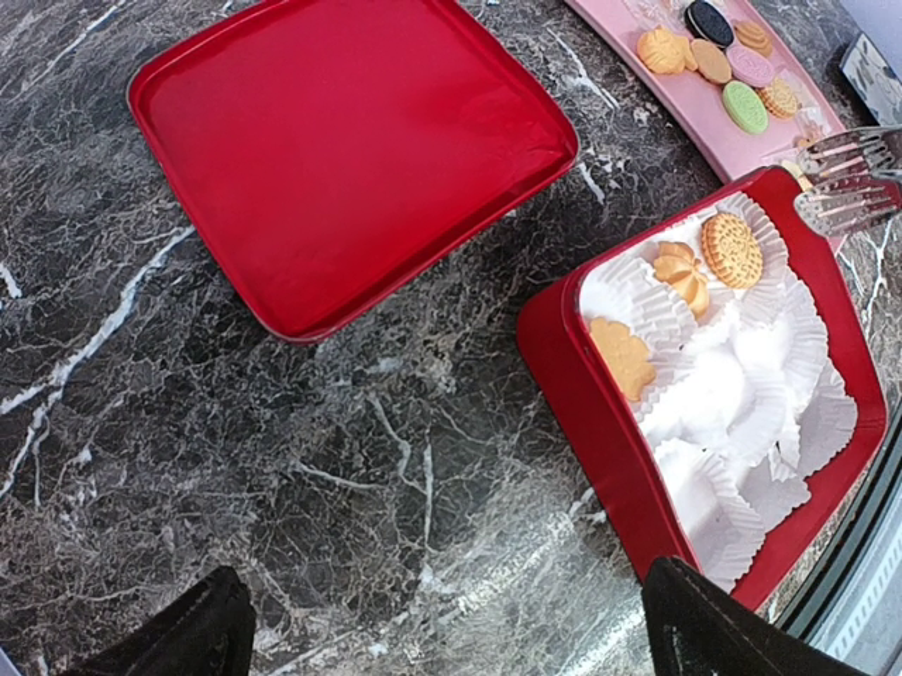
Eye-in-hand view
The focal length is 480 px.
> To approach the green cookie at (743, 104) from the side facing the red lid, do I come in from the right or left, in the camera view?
Left.
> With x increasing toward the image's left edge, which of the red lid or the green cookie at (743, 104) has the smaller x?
The green cookie.
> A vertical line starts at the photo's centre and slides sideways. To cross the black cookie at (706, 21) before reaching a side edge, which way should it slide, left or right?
Right.
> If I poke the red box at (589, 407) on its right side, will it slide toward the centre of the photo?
Yes.
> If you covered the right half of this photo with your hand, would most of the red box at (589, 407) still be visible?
No.
